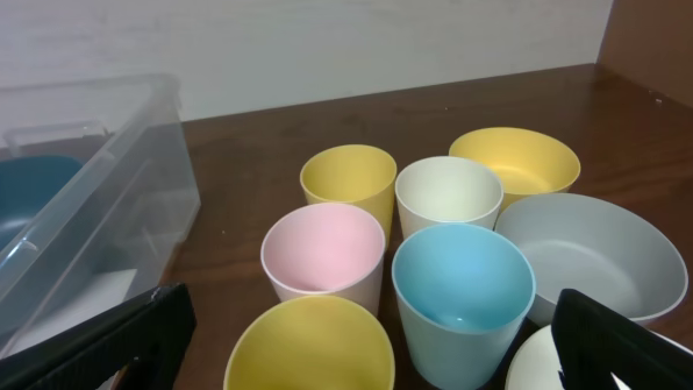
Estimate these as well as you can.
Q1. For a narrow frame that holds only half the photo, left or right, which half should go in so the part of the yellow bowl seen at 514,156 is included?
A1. right

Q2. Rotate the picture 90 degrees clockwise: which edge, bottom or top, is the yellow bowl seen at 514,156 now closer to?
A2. bottom

